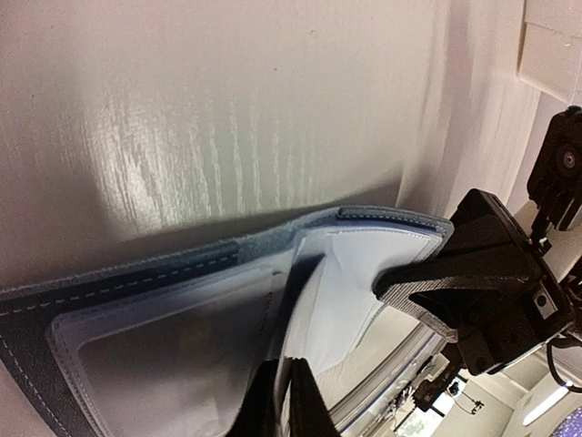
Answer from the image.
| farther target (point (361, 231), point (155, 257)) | point (361, 231) |
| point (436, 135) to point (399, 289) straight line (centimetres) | 7.6 |
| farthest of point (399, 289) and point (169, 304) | point (399, 289) |
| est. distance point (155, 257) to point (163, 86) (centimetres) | 3.7 |
